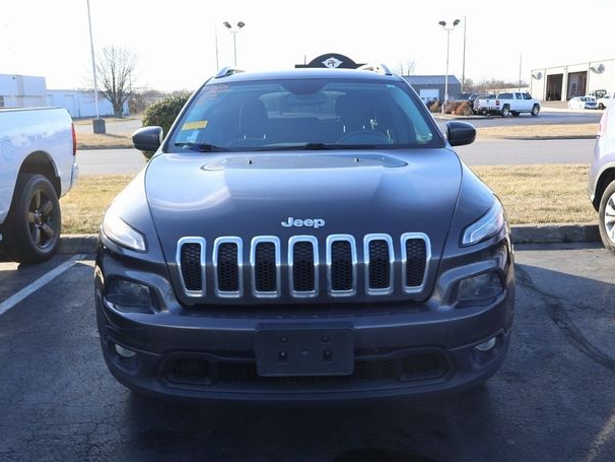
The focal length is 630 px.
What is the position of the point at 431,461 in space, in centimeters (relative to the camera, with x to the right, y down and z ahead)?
(56, 103, 280)

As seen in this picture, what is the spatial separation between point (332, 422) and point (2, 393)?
190cm

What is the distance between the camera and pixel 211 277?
265cm

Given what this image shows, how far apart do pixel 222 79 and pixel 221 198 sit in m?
2.11

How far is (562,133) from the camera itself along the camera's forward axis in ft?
77.1

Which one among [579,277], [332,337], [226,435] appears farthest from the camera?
[579,277]

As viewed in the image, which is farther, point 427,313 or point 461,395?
point 461,395

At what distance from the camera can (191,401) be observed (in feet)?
8.76

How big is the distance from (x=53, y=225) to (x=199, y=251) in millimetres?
4302

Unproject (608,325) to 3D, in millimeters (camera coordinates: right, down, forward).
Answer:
(2066, 648, 4283)

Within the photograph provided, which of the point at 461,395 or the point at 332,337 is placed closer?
the point at 332,337

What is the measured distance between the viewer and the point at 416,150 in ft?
12.6

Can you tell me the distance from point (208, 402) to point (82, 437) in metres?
0.86

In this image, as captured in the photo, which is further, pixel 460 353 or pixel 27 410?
pixel 27 410

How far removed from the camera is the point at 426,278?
2.67m

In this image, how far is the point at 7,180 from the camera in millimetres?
5466

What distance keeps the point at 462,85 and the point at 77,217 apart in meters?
68.8

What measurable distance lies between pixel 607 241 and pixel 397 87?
3.05m

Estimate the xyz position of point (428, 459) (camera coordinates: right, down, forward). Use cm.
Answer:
(55, 103, 281)

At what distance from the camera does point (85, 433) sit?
3.12 meters

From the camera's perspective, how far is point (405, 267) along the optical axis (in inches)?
105

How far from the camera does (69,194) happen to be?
32.2 ft

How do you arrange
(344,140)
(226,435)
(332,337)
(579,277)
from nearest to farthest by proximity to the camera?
(332,337), (226,435), (344,140), (579,277)
